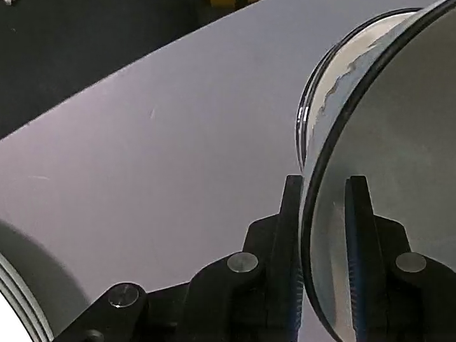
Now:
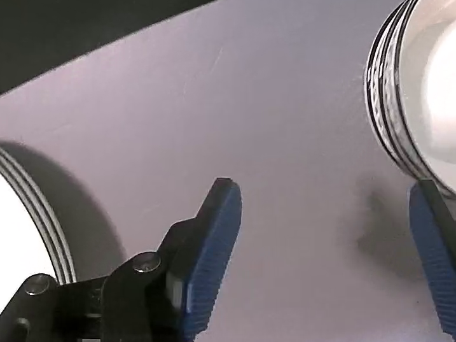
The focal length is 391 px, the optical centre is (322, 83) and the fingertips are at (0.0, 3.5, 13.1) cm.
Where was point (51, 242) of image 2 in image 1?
[25, 315]
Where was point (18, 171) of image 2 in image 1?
out of view
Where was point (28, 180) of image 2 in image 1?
out of view
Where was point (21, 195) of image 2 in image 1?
out of view
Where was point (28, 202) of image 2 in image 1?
out of view
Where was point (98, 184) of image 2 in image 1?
[64, 249]
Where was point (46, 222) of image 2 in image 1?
[18, 297]
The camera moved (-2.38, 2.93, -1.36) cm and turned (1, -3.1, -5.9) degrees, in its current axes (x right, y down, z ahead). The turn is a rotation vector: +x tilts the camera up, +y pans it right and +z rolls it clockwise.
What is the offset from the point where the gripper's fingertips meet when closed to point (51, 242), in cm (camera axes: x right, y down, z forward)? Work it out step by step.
Match in image 1: (25, 315)
Lens distortion: too large to triangulate
Depth by eye ≈ 17.2 cm
Right of the camera ≈ -15.7 cm
Down from the camera ≈ 9.2 cm
From the fingertips = (right, down, depth) − fingertips = (-15.7, 9.2, 17.2) − (0.0, 3.5, 13.1) = (-15.7, 5.7, 4.1) cm
Would the fingertips close on that exact spot? no
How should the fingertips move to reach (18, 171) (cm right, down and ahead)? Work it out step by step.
Match in image 1: out of view, so can't triangulate
Depth by eye ≈ 17.8 cm
Right of the camera ≈ -18.3 cm
Down from the camera ≈ 5.3 cm
From the fingertips = (right, down, depth) − fingertips = (-18.3, 5.3, 17.8) − (0.0, 3.5, 13.1) = (-18.3, 1.8, 4.7) cm
Would the fingertips close on that exact spot? no
